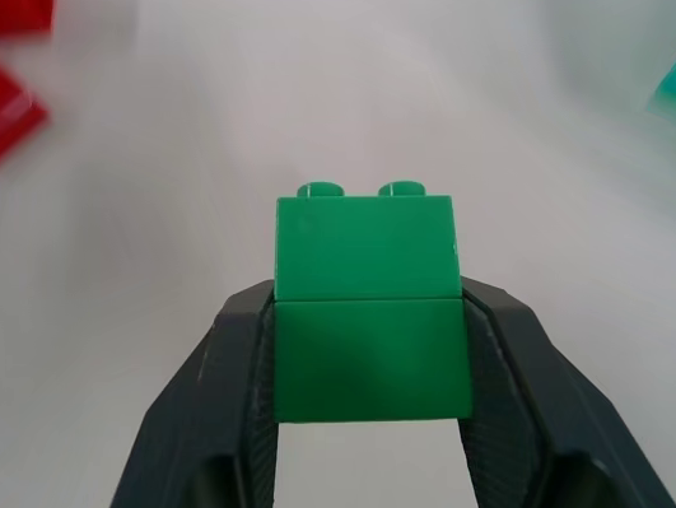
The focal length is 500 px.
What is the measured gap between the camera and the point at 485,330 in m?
0.074

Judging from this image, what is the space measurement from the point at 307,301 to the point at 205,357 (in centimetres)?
2.2

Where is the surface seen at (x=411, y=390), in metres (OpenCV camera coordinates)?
(0.012, 0.022, 0.080)

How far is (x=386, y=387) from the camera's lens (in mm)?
81

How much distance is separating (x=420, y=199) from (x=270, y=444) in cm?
4.9

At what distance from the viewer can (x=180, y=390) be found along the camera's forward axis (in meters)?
0.065

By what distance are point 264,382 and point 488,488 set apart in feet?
0.119

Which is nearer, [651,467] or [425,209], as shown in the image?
[651,467]

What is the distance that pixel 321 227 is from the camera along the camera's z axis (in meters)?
0.090

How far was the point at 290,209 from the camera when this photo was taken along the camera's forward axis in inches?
3.61

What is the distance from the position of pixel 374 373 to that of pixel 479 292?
0.022 metres

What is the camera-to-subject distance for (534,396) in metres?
0.062

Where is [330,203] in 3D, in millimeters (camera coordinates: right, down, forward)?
(-1, -9, 92)

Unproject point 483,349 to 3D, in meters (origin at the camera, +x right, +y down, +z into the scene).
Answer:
(0.022, 0.014, 0.075)

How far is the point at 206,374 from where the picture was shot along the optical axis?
0.066 metres

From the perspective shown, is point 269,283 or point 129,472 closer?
point 129,472

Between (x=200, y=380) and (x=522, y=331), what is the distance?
0.045 meters

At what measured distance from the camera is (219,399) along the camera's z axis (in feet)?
0.207

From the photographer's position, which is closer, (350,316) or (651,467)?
(651,467)

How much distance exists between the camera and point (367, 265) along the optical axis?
8.7cm
